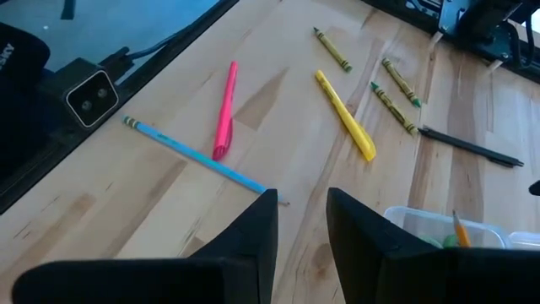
Q: Suppose someone pokes the yellow highlighter at (360, 136) so it slides left in the picture; does it go toward the centre or away from the centre of the frame?
a: toward the centre
b: away from the centre
A: a: toward the centre
Q: Seen from the wrist camera, if a straight sideways move brings the gripper against the yellow highlighter at (360, 136), which side of the yellow highlighter at (360, 136), left or right, stays untouched?
a: right
b: left
A: a: right
Q: If the pink highlighter at (224, 133) were moved across to the opposite side of the gripper, which way would it go in the image, right or left?
a: left
b: right
A: b: right
